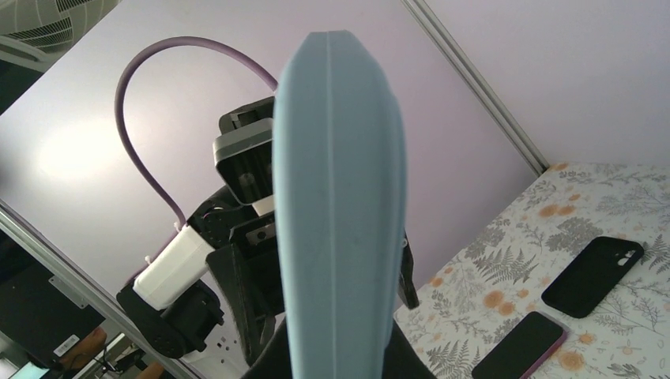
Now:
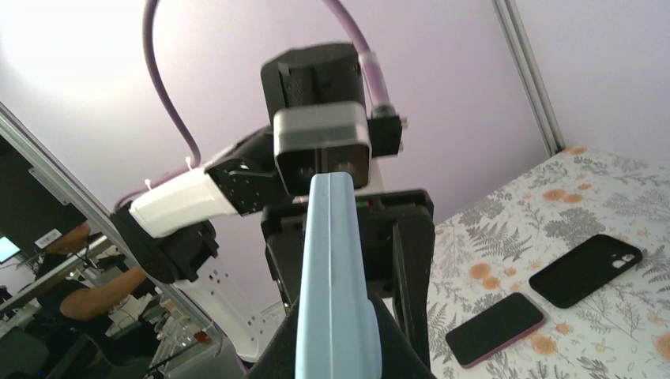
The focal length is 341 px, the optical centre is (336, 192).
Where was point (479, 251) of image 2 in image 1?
[489, 280]
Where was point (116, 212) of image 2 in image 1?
[121, 290]
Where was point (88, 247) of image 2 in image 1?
[105, 349]
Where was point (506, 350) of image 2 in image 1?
[534, 374]
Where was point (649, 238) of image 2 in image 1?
[646, 231]
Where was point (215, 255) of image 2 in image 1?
[221, 322]
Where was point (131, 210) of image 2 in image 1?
[135, 287]
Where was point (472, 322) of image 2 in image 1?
[495, 352]
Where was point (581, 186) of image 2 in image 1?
[571, 198]
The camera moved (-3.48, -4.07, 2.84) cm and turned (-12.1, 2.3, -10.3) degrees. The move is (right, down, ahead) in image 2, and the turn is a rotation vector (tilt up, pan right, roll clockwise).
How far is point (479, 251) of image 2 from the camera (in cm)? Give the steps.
Same point in image 1: (489, 280)
Lens distortion: small
Without the rotation = (489, 280) rotated by (12.1, -2.3, 10.3) degrees = (457, 229)
Disparity in x = 457 − 479 = -22 px
Pixels from centre = 457 − 336 = 121 px
Depth = (focal length × move right − pixels from centre × move ahead) / disparity = (341 × (-3.48) − 121 × 2.84) / (-22) = (-1186.68 − 343.64) / (-22) = -1530.32 / (-22) = 69.6 cm
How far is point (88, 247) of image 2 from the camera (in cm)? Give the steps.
Same point in image 1: (105, 349)
Lens distortion: small
Without the rotation = (105, 349) rotated by (12.1, -2.3, 10.3) degrees = (81, 230)
Disparity in y = 230 − 247 = -17 px
Pixels from centre = 230 − 192 = 38 px
Depth = (focal length × move down − pixels from centre × move ahead) / disparity = (341 × (-4.07) − 38 × 2.84) / (-17) = (-1387.87 − 107.92) / (-17) = -1495.79 / (-17) = 88.0 cm
